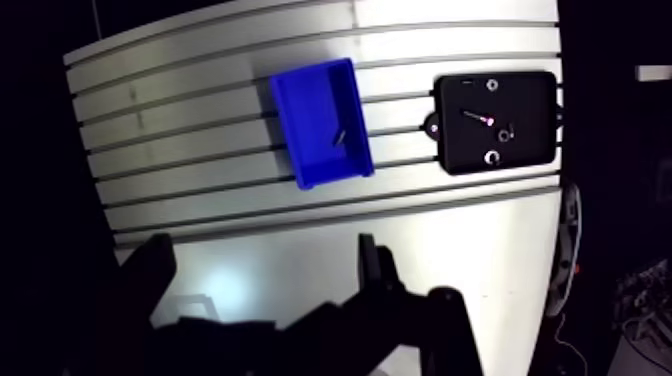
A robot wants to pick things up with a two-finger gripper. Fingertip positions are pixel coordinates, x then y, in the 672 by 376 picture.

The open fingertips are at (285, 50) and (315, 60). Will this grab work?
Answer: No

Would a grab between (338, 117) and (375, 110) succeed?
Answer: Yes

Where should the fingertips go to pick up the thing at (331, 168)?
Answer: [[341, 118], [371, 105]]

